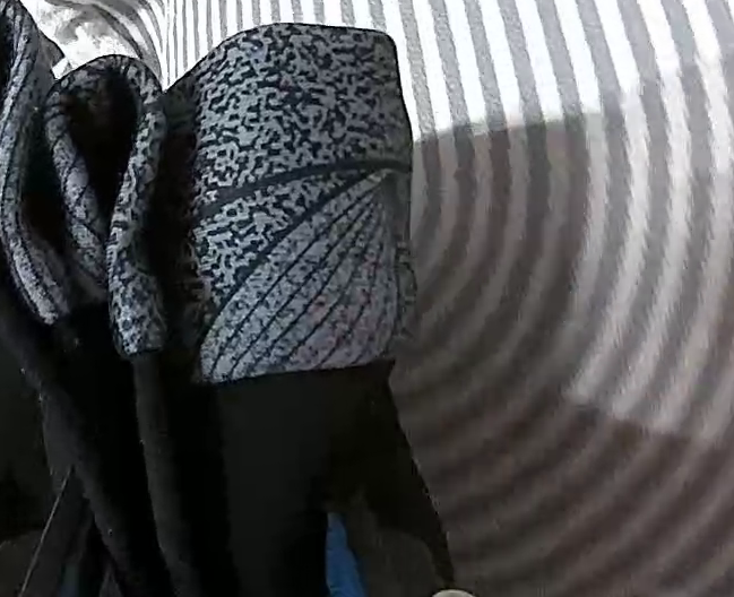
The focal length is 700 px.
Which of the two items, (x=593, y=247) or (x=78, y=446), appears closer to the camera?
(x=78, y=446)

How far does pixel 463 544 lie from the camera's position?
0.233 m

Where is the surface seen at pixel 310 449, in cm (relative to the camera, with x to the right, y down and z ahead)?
(-0.8, 2.4, 10.8)

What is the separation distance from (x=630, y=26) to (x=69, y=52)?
34.6 cm

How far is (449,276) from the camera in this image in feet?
0.772

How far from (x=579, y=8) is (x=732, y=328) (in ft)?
0.342

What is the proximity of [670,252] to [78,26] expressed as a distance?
349mm

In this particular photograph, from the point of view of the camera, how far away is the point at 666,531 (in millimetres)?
188

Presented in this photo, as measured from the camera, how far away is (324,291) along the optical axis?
105 millimetres

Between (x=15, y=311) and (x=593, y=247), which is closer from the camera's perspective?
(x=15, y=311)

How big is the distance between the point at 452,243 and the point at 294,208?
0.137 metres

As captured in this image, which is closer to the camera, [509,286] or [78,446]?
[78,446]

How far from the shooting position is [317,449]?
10.8 centimetres

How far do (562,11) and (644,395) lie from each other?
0.386ft

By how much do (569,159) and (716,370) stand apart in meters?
0.076

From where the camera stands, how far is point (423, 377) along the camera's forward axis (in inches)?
9.59

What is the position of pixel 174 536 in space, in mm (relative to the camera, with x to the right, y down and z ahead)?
(-29, 38, 102)

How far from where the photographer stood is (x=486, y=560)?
22.7 centimetres

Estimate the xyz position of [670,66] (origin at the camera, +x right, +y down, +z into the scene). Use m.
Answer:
(0.091, -0.065, 0.182)

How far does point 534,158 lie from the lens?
21.3 cm

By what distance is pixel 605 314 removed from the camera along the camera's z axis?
201mm
